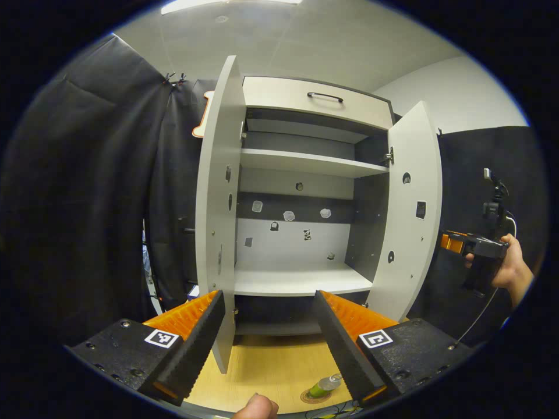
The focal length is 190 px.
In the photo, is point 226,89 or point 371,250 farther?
point 371,250

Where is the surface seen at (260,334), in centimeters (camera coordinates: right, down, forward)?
(-5.8, 48.1, 49.4)

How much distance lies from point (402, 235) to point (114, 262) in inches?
37.81

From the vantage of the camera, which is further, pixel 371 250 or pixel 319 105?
pixel 371 250

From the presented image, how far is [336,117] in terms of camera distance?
48.6 cm

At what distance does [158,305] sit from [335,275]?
932 mm

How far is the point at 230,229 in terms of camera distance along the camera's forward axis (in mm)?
405

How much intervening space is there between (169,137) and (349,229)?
95.6cm

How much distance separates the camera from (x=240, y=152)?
480 millimetres

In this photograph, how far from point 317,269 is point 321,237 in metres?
0.156

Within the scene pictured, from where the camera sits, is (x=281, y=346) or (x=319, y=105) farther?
(x=281, y=346)

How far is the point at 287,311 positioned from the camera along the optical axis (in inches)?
25.48

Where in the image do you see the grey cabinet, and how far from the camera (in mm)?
[305,105], 465 mm

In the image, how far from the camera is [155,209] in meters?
0.715

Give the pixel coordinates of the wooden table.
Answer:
[271,367]

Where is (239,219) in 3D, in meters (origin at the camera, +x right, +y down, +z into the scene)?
(-0.160, 0.044, 0.732)

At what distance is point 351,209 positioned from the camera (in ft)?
2.530

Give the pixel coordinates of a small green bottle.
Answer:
(322,386)

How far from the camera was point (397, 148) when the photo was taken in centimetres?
45.7

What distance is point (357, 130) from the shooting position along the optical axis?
0.552 meters
